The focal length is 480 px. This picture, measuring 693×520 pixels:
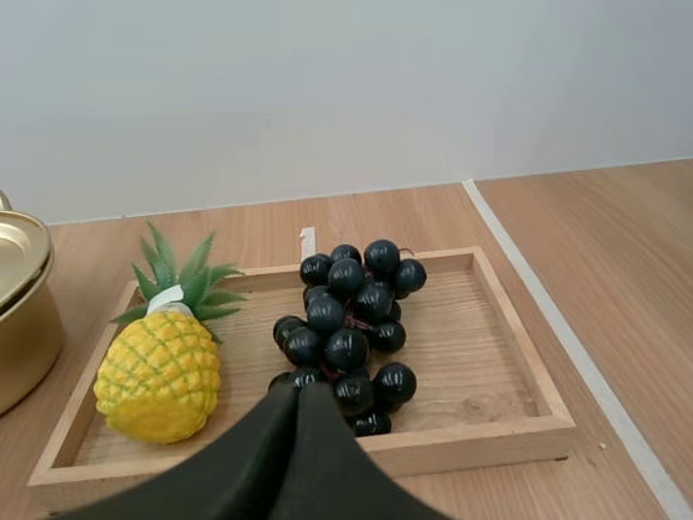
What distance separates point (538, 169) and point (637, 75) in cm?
12.0

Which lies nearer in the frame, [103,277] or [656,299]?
[656,299]

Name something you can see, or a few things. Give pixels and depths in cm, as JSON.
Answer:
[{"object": "grapes", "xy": [353, 331], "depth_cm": 24.1}, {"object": "wooden tray", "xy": [478, 449], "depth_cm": 22.7}]

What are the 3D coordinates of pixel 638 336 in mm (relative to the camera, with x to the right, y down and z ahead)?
(186, 49, 299)

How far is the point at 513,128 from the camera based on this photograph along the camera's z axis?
0.468m

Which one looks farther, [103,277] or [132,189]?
[132,189]

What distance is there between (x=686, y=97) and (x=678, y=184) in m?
0.086

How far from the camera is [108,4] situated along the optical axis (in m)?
0.382

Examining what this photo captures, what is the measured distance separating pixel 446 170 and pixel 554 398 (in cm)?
29.8

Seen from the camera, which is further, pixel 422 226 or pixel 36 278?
pixel 422 226

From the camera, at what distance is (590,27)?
0.420 meters

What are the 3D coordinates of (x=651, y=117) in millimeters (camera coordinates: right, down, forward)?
(303, -142, 471)

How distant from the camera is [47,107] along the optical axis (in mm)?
423

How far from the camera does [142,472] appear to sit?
22.4cm

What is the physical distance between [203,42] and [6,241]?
0.215 metres

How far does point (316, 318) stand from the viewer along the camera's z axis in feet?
0.841

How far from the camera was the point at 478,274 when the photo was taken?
33.8 centimetres

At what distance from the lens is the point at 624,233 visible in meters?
0.395
